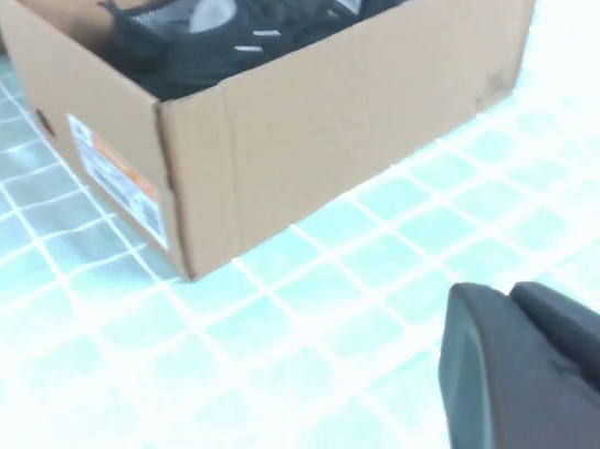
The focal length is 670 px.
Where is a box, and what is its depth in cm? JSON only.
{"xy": [335, 129], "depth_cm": 40.3}
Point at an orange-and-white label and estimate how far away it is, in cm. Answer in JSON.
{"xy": [119, 179], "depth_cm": 40.0}
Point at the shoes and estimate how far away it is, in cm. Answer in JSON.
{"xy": [224, 24], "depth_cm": 47.3}
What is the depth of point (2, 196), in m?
0.469
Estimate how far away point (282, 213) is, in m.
0.412
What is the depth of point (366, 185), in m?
0.454
